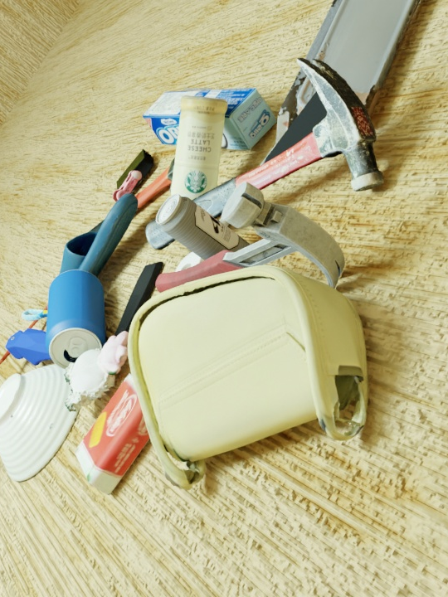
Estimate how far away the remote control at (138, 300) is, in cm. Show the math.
Edge pixels: (156, 262), (123, 331)
Physical span across the line of sight ≈ 10.0 cm
Span in the image = √((156 − 123)² + (331 − 262)²) = 76 px
Focal length ≈ 760 px
Distance from the camera = focal length × physical span ÷ span in the image = 760 × 10.0 ÷ 76 = 100.0 cm
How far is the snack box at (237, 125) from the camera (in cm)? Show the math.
Edge pixels: (145, 118), (273, 114)
Physical span across the line of sight ≈ 17.3 cm
Span in the image = √((273 − 145)² + (118 − 114)²) = 128 px
Distance from the camera = focal length × physical span ÷ span in the image = 760 × 17.3 ÷ 128 = 102.7 cm
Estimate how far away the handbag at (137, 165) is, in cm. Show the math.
Edge pixels: (148, 153), (117, 189)
Physical span across the line of sight ≈ 8.1 cm
Span in the image = √((148 − 117)² + (189 − 153)²) = 48 px
Distance from the camera = focal length × physical span ÷ span in the image = 760 × 8.1 ÷ 48 = 128.2 cm
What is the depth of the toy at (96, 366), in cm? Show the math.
Edge pixels: (127, 331), (68, 409)
Physical span across the line of sight ≈ 12.0 cm
Span in the image = √((127 − 68)² + (409 − 331)²) = 98 px
Distance from the camera = focal length × physical span ÷ span in the image = 760 × 12.0 ÷ 98 = 93.1 cm
